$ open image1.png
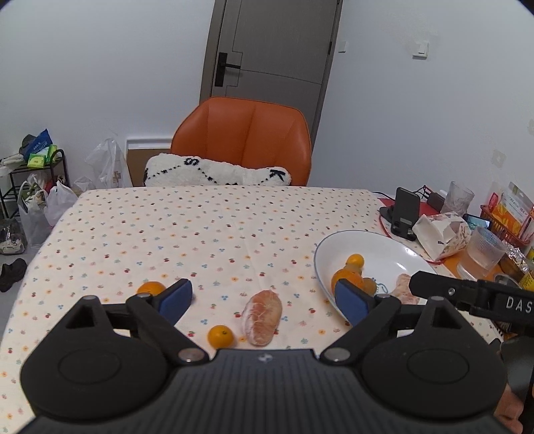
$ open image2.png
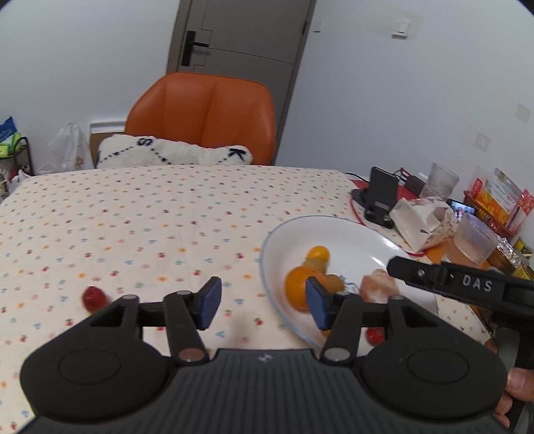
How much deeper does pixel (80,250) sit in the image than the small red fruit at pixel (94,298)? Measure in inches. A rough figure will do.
That's about 2in.

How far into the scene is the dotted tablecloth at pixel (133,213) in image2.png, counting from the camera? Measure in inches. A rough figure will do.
Depth: 12in.

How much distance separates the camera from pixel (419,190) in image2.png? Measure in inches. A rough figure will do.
The camera is 24in from pixel (419,190) in image2.png.

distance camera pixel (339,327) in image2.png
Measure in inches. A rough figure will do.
About 3in from the camera.

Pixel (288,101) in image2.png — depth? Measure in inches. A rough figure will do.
65in.

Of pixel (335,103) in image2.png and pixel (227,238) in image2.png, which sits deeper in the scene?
Pixel (335,103) in image2.png lies farther out.

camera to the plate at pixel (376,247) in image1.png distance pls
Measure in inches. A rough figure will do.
14in from the camera.

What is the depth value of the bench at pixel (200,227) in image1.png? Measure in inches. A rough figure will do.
I'd say 15in.

